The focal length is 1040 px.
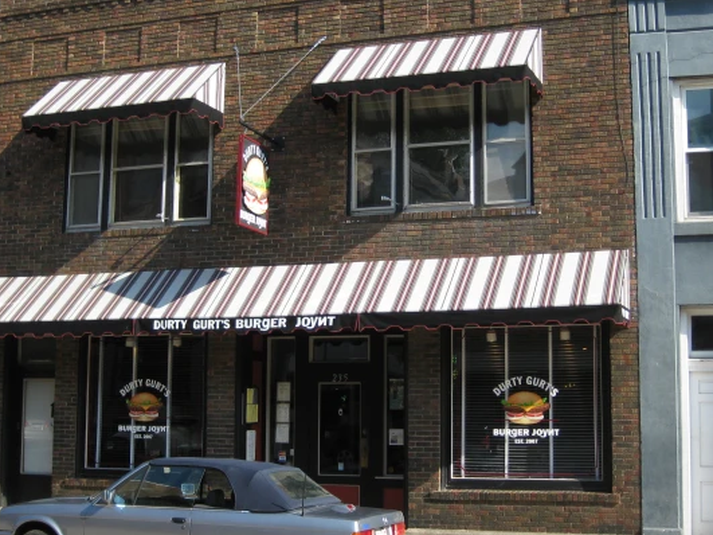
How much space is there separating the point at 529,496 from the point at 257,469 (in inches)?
170

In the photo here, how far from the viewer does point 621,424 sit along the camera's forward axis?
13177 millimetres

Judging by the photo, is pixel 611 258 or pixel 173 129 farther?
pixel 173 129

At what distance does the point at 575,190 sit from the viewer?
1378 centimetres

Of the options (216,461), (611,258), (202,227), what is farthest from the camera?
(202,227)

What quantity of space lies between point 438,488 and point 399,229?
3564 mm

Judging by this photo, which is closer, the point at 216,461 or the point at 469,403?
the point at 216,461

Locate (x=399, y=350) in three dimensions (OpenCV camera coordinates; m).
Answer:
(0.62, 1.20, 15.15)

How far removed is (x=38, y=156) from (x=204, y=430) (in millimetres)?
5308

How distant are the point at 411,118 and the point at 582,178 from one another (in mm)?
2631

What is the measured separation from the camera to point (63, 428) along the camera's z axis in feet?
53.0

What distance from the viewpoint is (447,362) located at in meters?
14.2

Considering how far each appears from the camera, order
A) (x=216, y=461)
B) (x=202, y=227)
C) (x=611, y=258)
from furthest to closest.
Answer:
1. (x=202, y=227)
2. (x=611, y=258)
3. (x=216, y=461)

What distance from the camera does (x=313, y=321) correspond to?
537 inches

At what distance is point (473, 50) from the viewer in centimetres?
1409

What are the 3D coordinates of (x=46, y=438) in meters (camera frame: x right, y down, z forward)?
(-4.91, 2.71, 16.68)

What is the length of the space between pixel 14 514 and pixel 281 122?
6.77 metres

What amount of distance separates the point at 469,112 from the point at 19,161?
7.49 meters

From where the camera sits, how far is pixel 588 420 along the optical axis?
13528 millimetres

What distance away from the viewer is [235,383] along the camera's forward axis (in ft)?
50.2

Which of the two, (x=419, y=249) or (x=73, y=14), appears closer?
(x=419, y=249)

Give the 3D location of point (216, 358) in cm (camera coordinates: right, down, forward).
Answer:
(-206, 134, 1548)

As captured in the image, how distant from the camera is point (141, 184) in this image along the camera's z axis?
1634cm
